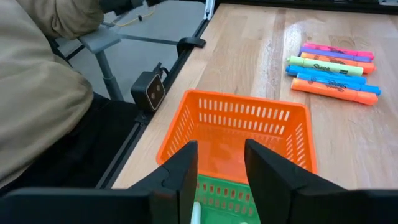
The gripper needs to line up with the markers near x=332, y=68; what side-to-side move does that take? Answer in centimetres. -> Around 21.4 centimetres to the right.
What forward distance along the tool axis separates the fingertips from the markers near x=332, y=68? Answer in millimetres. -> Something like 249 millimetres.
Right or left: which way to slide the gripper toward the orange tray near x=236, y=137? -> The orange tray near x=236, y=137? right.
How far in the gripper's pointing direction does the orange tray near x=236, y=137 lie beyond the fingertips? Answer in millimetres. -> About 155 millimetres, forward only.
